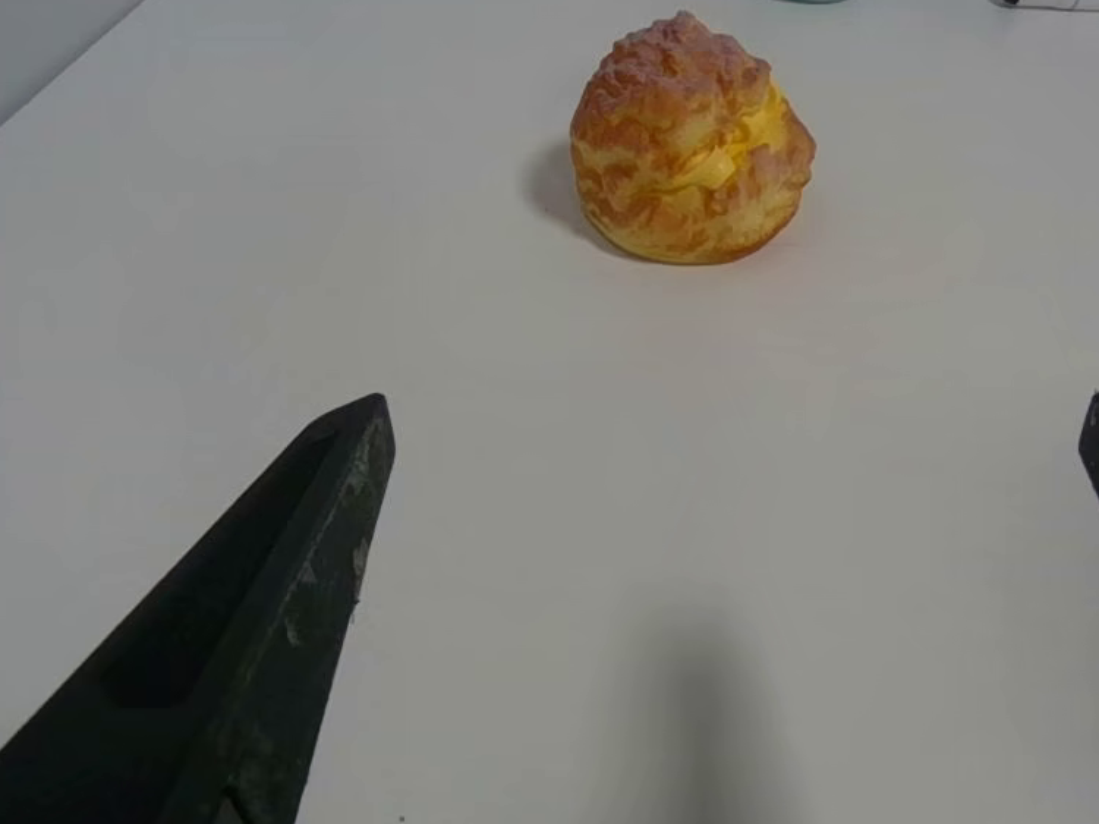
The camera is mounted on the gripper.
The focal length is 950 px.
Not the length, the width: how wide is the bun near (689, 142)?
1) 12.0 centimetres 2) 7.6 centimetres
2
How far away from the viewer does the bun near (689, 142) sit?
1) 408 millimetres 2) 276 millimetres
2
